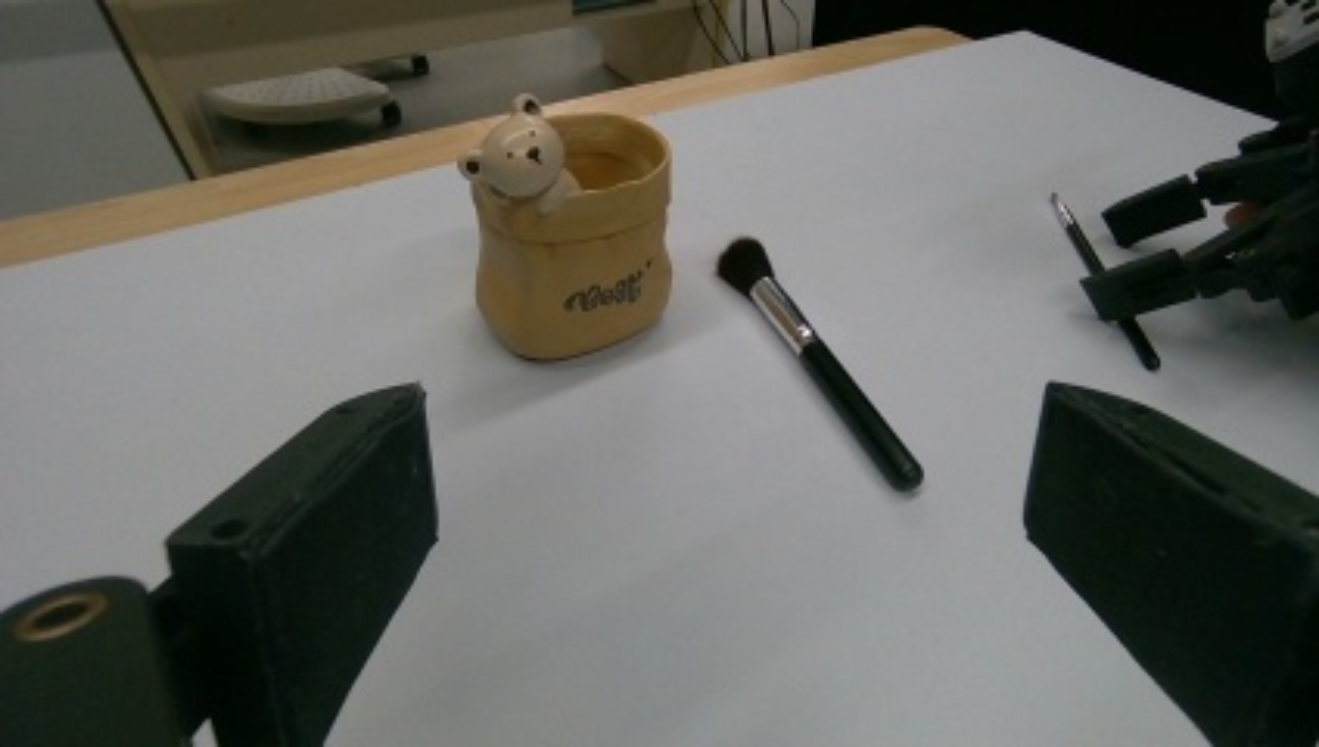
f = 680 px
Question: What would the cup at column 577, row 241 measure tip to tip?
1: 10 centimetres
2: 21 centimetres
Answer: 1

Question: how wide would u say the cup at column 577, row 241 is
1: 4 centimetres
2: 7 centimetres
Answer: 2

